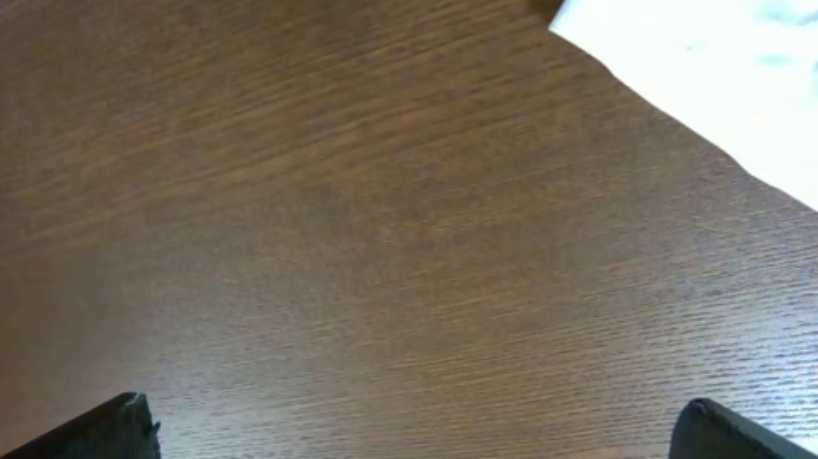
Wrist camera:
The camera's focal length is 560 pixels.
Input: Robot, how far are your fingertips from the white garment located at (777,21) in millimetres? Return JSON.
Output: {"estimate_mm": 168}
